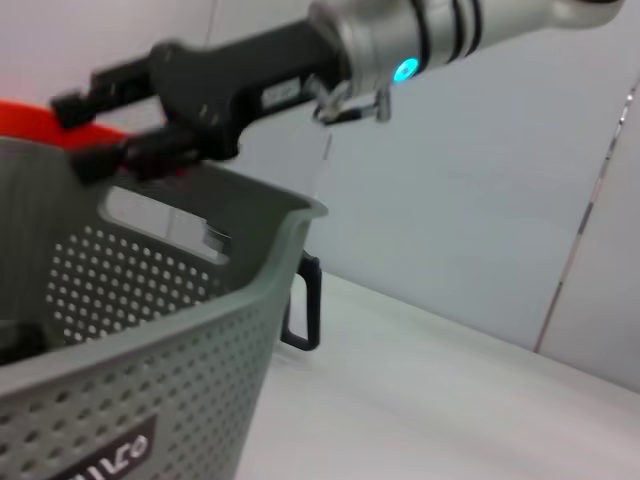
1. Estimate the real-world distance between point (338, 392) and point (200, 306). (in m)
0.343 m.
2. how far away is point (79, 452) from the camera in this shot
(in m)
0.208 m.
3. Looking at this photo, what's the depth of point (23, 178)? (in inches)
17.0 in.
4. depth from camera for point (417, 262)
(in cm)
91.3 cm.
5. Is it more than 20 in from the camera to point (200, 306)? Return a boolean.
False
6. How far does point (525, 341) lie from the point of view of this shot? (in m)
0.874 m.
